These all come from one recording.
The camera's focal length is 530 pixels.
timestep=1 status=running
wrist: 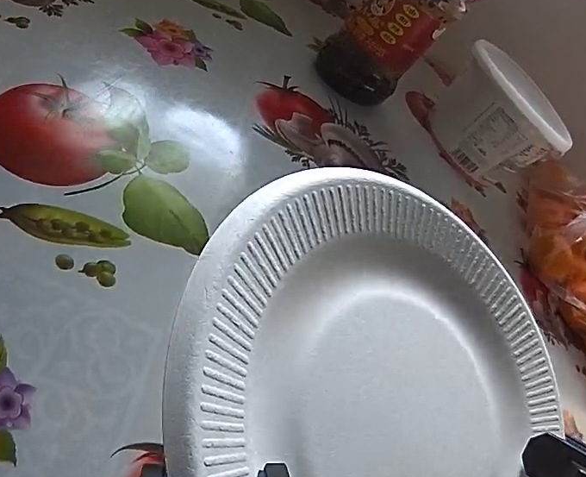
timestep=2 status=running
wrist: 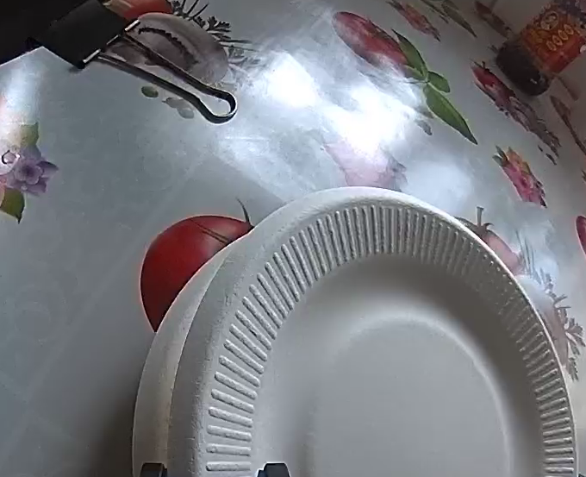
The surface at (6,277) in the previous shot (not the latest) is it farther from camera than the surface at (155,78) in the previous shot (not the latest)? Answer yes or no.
no
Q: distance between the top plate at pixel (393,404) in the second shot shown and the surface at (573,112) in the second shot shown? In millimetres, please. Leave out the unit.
538
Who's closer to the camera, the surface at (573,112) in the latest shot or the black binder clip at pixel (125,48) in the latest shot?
black binder clip at pixel (125,48) in the latest shot
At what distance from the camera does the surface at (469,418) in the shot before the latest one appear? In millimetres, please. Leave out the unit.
188
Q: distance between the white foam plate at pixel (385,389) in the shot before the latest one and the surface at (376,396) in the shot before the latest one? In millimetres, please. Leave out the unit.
5
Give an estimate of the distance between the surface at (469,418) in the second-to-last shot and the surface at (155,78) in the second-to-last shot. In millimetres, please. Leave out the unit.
241
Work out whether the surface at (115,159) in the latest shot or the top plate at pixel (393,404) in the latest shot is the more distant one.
surface at (115,159) in the latest shot
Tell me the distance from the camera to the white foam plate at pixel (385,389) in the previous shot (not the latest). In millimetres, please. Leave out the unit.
169
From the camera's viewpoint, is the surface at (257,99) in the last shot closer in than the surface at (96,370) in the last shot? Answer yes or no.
no
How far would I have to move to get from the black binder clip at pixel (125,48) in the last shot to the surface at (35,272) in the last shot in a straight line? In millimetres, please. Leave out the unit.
133
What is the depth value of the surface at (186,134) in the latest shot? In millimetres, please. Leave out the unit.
219
